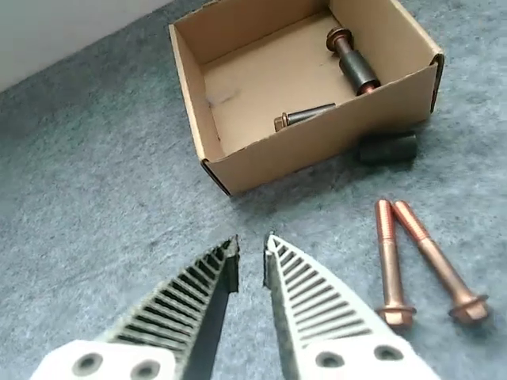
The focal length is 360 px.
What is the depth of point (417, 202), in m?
0.215
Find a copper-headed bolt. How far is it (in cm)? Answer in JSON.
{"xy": [469, 309], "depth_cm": 17.1}
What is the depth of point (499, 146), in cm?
21.5
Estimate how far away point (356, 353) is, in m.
0.076
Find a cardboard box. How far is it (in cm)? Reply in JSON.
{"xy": [254, 61], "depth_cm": 31.6}
